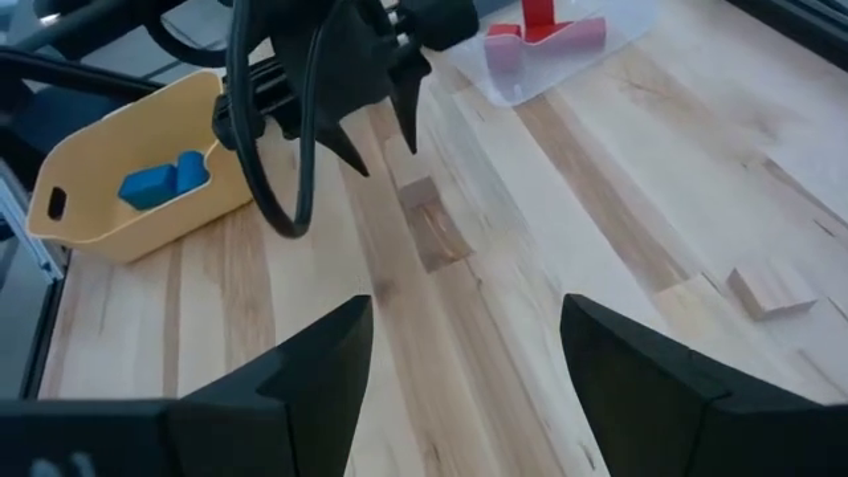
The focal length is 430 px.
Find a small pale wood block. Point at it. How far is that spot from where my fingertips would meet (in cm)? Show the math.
Where the fingertips would meet: at (470, 315), depth ≈ 10.9 cm
Small pale wood block: at (773, 290), depth ≈ 25.2 cm
Ahead = object depth - fingertip depth = 25.2 - 10.9 = 14.3 cm
Right of the fingertips ≈ 19.3 cm
Down from the fingertips ≈ 1.1 cm
Total distance = sqrt(ahead^2 + right^2 + down^2) = sqrt(14.3^2 + 19.3^2 + 1.1^2) = 24.0 cm
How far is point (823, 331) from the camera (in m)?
0.24
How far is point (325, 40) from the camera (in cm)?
22.0
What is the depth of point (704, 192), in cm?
31.1
